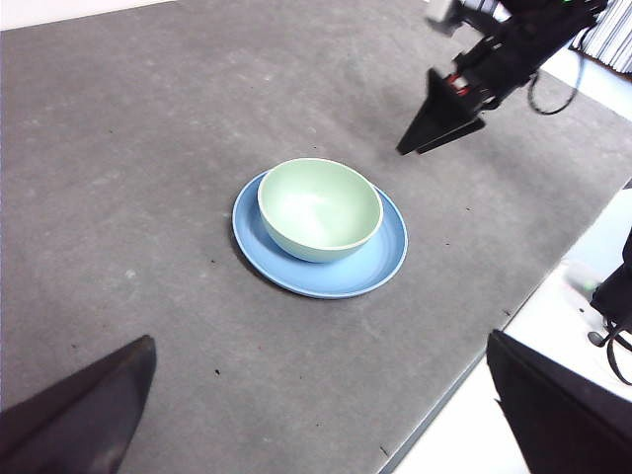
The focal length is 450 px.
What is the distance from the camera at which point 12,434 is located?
0.250 feet

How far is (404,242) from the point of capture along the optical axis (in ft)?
1.688

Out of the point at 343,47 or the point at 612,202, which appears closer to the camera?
the point at 612,202

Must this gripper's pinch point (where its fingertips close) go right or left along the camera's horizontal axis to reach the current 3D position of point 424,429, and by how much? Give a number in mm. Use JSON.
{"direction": "right", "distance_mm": 89}

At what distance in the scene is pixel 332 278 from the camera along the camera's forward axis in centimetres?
48.0

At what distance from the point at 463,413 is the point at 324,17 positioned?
78.9 centimetres

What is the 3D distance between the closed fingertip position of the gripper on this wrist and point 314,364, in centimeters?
31.0

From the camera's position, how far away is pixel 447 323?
1.579ft

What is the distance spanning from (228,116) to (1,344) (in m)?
0.396

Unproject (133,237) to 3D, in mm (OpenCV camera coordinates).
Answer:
(-200, 0, 475)

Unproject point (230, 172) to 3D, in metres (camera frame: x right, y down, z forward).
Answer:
(-0.118, -0.083, 0.568)

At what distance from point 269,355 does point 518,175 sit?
484 mm

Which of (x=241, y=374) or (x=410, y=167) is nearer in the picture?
(x=241, y=374)

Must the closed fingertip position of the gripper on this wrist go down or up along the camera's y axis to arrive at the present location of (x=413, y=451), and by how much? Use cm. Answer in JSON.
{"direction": "down", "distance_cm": 15.6}

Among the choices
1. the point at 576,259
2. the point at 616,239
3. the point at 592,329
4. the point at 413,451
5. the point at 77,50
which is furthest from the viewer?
the point at 77,50

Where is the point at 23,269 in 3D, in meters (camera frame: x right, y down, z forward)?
(-0.284, 0.030, 0.427)

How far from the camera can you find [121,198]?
0.505 meters

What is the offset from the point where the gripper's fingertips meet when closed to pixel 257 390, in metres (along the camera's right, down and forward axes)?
(-0.059, 0.105, 0.271)

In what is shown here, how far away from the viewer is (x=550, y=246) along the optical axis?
593mm

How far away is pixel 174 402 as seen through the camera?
0.374m

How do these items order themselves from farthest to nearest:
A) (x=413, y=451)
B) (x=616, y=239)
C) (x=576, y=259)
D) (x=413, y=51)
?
(x=413, y=51) > (x=616, y=239) > (x=576, y=259) > (x=413, y=451)

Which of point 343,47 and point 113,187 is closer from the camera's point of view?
point 113,187

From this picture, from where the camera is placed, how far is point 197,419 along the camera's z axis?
1.212ft

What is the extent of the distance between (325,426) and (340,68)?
610mm

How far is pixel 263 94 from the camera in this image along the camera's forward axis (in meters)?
0.692

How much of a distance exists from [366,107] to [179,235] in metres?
0.390

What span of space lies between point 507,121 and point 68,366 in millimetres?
734
